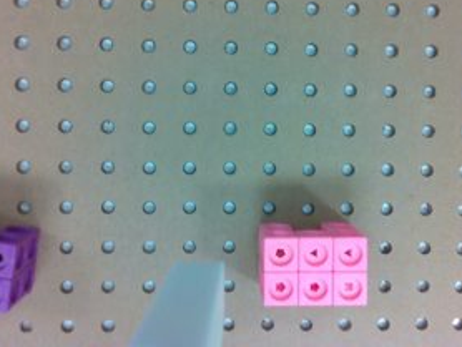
Q1. How far away does the pink block at pixel column 316, row 289 sit from the point where this was shot in m? Roughly is fine. Return JSON.
A1. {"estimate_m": 0.28}

Q2. Does the pink block at pixel column 316, row 289 have a width larger than 0.0069 m? Return JSON.
A2. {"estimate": true}

